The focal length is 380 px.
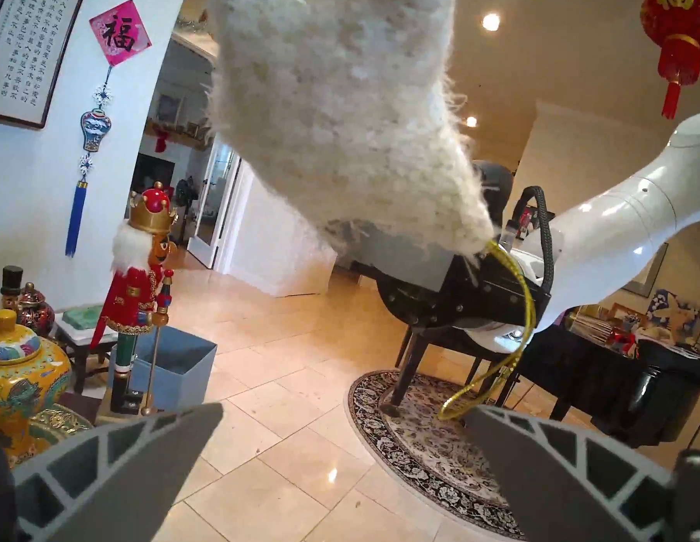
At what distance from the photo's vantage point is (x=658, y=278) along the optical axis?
304.7 cm

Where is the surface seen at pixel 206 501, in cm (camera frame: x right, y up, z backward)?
(-51.7, -82.5, -121.8)

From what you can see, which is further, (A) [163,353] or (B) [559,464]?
(A) [163,353]

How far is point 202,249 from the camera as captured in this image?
13.867ft

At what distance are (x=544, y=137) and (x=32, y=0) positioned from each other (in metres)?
3.843

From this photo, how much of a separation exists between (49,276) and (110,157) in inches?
22.99

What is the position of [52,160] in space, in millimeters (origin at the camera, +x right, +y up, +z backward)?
(-1177, 458, -1344)

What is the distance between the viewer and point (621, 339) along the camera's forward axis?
2.411 m

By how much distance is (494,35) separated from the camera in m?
2.671

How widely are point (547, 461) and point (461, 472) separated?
220.7 cm

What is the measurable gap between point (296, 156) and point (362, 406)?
2.376 m

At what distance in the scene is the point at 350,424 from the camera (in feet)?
6.789

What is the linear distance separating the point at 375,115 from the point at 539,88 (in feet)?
12.597

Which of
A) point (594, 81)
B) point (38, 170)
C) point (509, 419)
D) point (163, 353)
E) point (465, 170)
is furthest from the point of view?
point (594, 81)

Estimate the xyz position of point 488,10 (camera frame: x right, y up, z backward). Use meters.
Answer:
(0.927, 1.759, -2.393)

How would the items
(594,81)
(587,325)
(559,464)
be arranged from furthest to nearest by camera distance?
(594,81) > (587,325) > (559,464)

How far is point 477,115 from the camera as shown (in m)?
4.395

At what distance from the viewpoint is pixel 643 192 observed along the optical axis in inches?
14.03

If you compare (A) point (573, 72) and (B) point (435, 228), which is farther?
(A) point (573, 72)

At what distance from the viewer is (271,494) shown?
4.447 ft

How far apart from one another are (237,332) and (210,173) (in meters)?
2.149

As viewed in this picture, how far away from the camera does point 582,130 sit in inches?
129.55
